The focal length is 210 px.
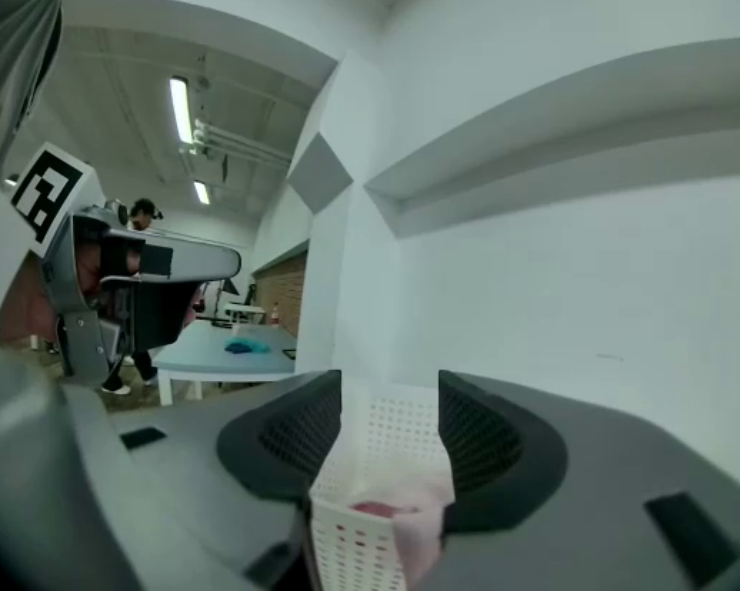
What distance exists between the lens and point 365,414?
35.5 centimetres

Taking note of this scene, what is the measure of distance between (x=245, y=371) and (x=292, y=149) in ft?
9.47

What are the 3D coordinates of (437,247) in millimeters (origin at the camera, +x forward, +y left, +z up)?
(575, -190, 133)

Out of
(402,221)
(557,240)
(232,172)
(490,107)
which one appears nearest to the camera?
(490,107)

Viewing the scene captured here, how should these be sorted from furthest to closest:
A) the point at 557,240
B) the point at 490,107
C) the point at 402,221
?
the point at 402,221
the point at 557,240
the point at 490,107

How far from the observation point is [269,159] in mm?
2368

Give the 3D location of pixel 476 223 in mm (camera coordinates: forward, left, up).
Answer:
(474, -261, 175)

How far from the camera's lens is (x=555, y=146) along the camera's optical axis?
0.978 ft

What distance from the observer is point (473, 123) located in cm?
31.9

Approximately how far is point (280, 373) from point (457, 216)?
0.97 metres

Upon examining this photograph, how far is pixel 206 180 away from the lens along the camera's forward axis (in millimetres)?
3324

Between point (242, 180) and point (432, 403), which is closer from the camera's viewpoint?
point (432, 403)

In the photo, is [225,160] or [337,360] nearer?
[337,360]

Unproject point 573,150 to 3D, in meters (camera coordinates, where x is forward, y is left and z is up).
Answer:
(0.268, -0.410, 0.285)

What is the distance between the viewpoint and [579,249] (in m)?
0.28

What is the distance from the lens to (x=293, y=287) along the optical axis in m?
1.88

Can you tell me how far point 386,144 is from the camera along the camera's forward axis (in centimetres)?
54.2

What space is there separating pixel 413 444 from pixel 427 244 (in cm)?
49.9

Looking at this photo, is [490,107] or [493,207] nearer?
[490,107]

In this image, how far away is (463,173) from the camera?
49.8 centimetres

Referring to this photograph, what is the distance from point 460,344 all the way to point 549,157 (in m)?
0.47

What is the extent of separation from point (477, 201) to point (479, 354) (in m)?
0.37

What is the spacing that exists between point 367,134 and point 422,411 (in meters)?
0.83
